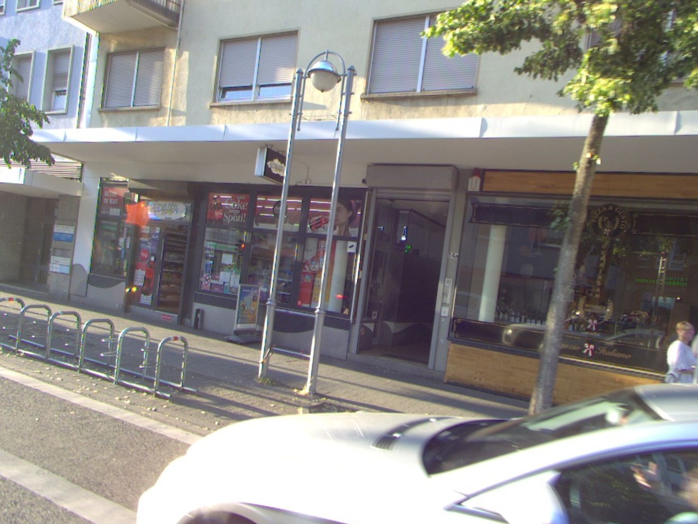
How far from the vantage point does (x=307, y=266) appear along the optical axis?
1073cm

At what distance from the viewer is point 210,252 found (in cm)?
1200

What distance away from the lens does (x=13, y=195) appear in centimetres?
1653

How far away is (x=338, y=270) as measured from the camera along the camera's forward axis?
34.0 ft

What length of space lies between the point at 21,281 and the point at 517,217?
15.6 meters

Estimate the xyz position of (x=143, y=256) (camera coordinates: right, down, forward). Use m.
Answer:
(-5.10, -0.13, 12.98)

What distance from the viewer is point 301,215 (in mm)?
10785

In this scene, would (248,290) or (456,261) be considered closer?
(456,261)

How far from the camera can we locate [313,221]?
10664 millimetres

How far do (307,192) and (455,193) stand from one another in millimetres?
3116

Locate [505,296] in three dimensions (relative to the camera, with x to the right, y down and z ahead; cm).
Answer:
(394, 85, 1308)

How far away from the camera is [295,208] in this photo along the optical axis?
10.9 m

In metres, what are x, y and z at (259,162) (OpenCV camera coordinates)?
(-1.59, -1.71, 9.44)

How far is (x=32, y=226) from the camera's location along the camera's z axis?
17072 millimetres

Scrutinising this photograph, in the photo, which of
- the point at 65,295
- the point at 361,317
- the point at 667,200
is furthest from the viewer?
the point at 65,295

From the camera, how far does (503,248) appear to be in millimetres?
8981

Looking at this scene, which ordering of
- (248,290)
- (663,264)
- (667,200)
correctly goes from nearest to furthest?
(667,200) → (248,290) → (663,264)

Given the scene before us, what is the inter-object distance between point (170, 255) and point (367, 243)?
6.85 m

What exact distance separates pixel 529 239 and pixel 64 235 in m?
12.3

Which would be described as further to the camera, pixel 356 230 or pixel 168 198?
pixel 168 198

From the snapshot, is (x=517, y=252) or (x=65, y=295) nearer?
(x=517, y=252)

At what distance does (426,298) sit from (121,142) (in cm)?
781

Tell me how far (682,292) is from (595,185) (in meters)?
13.8
